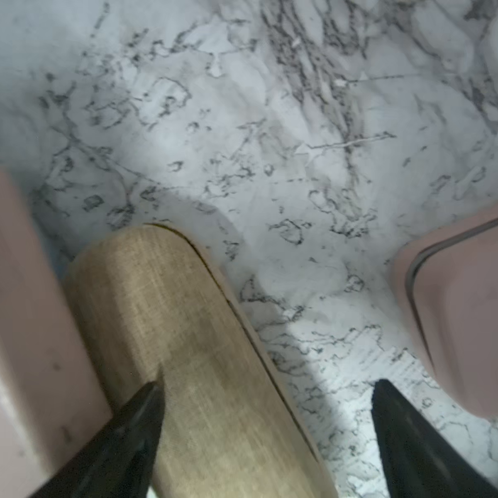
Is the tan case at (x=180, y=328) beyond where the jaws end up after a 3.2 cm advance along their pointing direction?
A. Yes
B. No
B
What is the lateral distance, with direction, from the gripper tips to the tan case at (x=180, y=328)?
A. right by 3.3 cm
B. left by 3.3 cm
B
